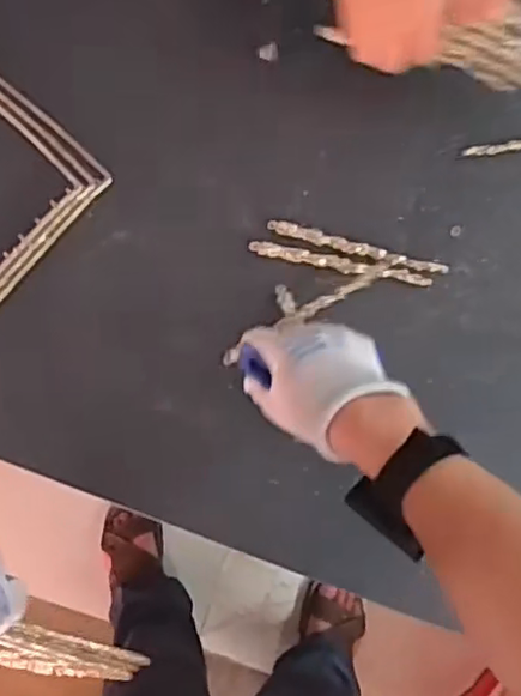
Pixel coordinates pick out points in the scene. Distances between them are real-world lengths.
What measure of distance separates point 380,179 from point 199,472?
0.988ft

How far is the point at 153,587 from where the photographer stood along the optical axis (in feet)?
3.858

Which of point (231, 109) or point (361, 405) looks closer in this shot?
point (361, 405)

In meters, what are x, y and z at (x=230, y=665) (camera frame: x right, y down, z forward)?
(-0.058, 0.592, 1.314)

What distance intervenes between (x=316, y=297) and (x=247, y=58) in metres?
0.216

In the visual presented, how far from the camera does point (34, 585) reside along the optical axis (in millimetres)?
1238

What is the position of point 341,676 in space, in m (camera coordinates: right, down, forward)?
(0.134, 0.552, 1.195)

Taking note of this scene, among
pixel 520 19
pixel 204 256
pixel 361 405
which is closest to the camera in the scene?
pixel 361 405

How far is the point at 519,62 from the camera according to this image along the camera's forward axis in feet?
1.997

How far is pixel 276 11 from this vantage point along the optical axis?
674mm

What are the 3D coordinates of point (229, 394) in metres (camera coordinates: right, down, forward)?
(-0.030, 0.044, 0.655)

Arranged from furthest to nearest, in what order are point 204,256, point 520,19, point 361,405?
point 204,256 > point 520,19 > point 361,405

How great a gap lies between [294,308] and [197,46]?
24.6 centimetres

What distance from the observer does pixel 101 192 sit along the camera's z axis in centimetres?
65.7

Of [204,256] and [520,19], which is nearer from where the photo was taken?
[520,19]

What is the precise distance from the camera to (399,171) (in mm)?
682

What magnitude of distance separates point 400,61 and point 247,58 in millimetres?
136

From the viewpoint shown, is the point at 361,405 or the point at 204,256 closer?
the point at 361,405

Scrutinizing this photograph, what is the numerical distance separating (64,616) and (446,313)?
2.554ft

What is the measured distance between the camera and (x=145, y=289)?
65.6 cm

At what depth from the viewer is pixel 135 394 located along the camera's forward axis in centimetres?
64.5

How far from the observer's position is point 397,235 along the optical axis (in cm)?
67.1

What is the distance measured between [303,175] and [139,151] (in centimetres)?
14.7
